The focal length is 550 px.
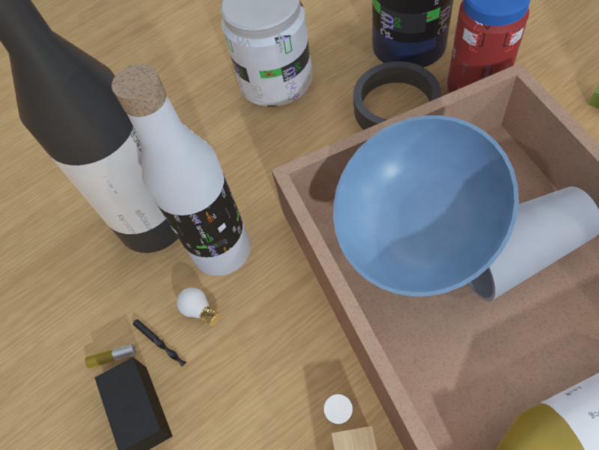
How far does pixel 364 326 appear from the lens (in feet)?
1.347

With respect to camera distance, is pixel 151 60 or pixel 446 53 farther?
pixel 151 60

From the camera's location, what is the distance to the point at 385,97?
2.026ft

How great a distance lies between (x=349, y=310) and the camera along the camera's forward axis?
41.8cm

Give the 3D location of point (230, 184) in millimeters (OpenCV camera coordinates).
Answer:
(-74, -44, 583)

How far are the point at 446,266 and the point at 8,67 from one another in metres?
0.620

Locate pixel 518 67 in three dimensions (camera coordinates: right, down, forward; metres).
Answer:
(0.208, -0.150, 0.519)

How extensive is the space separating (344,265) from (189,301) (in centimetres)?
14.7

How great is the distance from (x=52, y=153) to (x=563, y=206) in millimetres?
410

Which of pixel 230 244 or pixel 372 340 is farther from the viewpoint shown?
pixel 230 244

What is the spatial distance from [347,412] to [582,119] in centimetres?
38.8

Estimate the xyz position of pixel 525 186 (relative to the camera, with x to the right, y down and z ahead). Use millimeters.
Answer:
(222, -38, 537)

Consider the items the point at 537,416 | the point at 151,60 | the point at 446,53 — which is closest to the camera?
the point at 537,416

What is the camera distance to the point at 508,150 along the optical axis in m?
0.560

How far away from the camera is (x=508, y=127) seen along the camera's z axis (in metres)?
0.566

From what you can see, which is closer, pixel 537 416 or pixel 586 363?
pixel 537 416

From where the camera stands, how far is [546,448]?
0.371m

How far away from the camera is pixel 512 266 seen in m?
0.437

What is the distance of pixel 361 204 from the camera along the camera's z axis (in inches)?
18.56

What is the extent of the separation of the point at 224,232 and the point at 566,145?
12.36 inches

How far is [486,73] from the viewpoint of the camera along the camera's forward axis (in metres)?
0.549

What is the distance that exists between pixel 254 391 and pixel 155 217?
18.2 cm

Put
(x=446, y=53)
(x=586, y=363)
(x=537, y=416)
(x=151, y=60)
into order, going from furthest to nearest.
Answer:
1. (x=151, y=60)
2. (x=446, y=53)
3. (x=586, y=363)
4. (x=537, y=416)
